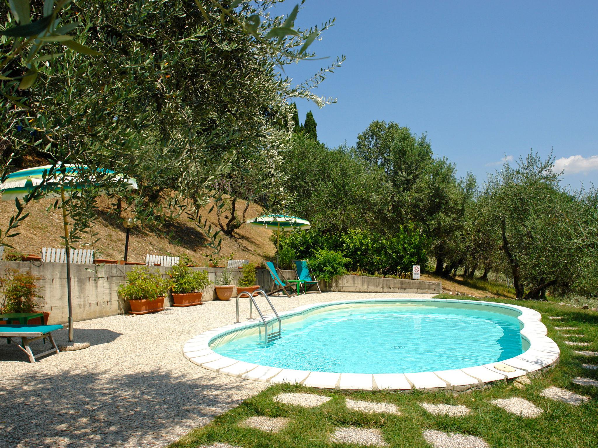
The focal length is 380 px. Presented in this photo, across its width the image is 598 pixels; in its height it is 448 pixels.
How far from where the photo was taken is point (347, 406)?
3.20 metres

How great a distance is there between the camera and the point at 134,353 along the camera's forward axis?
526 centimetres

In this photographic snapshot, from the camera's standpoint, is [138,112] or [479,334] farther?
[479,334]

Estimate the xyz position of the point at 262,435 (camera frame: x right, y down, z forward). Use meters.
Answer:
(-0.25, 1.46, 2.63)

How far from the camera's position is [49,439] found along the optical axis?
264 cm

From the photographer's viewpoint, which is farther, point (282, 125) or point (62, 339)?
point (62, 339)

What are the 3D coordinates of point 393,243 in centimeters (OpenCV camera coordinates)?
(386, 82, 1562)

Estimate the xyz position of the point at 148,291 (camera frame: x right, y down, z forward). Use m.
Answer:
(-3.46, 1.56, 8.77)

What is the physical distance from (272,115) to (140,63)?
66.2 inches

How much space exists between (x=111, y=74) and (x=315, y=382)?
10.7ft

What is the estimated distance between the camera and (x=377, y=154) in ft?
126

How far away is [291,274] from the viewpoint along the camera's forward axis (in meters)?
14.8

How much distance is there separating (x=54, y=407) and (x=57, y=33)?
11.3ft

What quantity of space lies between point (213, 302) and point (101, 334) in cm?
477

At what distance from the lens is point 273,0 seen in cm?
413

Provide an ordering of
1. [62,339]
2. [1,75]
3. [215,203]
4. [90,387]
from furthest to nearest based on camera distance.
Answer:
[62,339]
[90,387]
[215,203]
[1,75]

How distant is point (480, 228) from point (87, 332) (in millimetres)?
18135

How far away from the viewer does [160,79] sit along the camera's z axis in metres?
3.26

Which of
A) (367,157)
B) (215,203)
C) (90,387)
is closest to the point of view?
(215,203)

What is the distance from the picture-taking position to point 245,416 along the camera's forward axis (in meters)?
2.98

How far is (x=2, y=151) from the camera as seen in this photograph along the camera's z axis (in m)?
6.42

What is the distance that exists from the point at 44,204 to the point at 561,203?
17.6 metres
